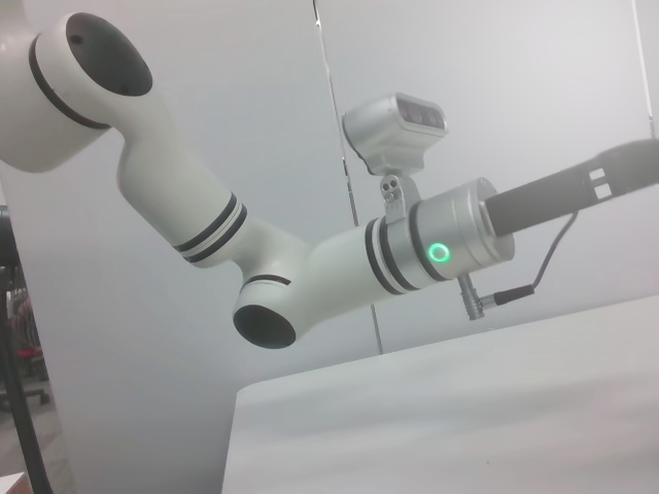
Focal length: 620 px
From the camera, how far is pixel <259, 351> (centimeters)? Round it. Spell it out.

Eighty-six centimetres

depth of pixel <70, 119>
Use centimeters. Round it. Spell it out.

Forty-four centimetres

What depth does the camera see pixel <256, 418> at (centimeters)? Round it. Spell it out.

Seventy-four centimetres

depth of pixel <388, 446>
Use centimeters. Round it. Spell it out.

Sixty-one centimetres

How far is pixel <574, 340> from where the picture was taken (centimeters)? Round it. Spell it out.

Eighty centimetres

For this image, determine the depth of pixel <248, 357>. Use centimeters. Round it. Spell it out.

Eighty-six centimetres

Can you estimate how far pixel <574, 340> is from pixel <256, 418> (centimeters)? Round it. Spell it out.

Forty-one centimetres

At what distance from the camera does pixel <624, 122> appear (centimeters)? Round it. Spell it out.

Eighty-six centimetres

